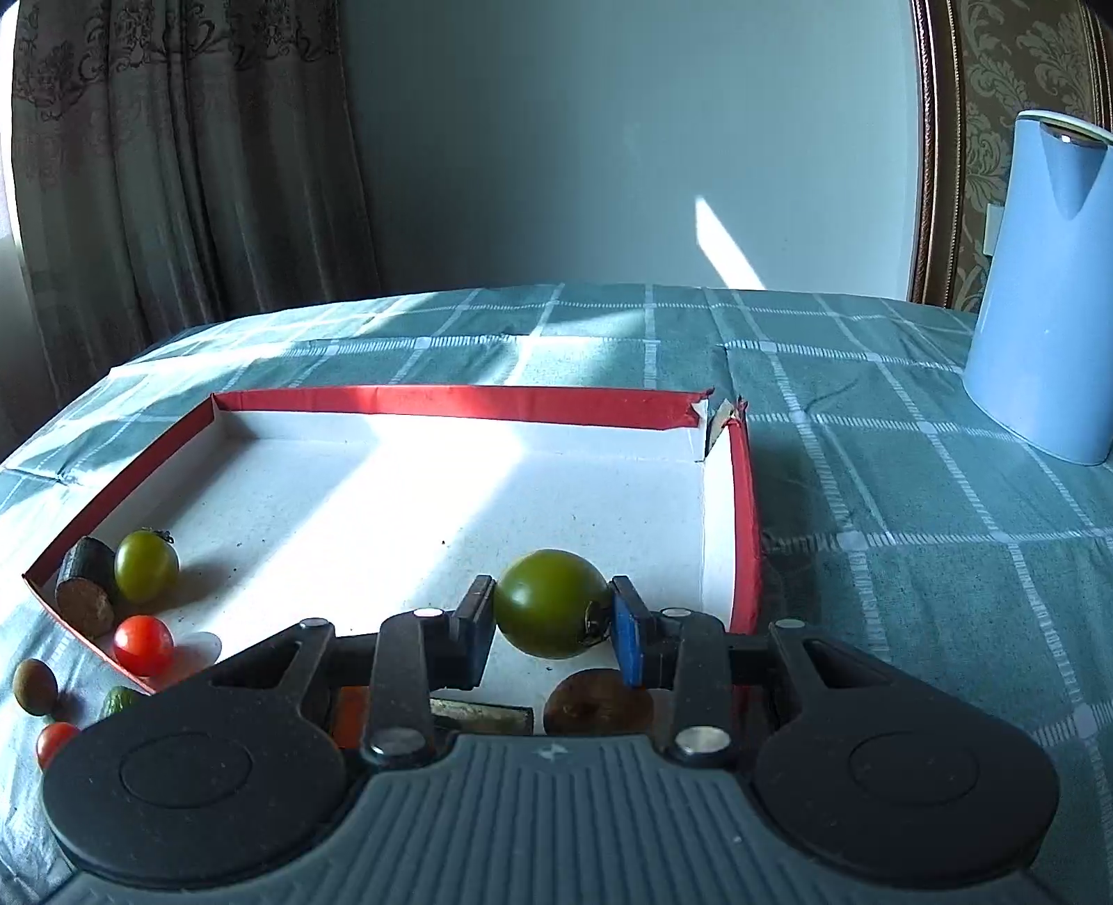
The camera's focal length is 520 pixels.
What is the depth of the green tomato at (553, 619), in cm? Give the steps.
Actual span ≈ 2.8 cm
Edge pixels: (553, 548), (553, 659)
Span in pixels = 659 − 548 = 111 px
Distance = focal length × actual span ÷ span in pixels = 520 × 2.8 ÷ 111 = 13.1 cm
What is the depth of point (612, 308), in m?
0.451
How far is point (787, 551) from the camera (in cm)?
19.3
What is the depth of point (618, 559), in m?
0.198
